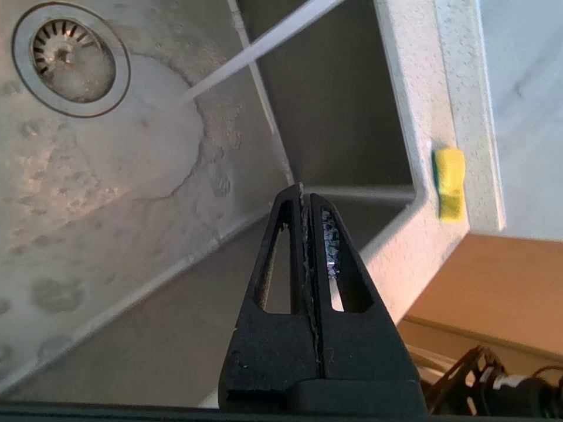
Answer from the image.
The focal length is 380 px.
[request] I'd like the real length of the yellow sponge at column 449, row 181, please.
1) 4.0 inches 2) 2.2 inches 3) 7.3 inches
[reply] 1) 4.0 inches
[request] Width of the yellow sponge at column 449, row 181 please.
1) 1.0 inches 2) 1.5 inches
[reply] 2) 1.5 inches
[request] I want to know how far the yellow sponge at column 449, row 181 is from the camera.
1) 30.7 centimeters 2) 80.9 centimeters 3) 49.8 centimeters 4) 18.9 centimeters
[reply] 3) 49.8 centimeters
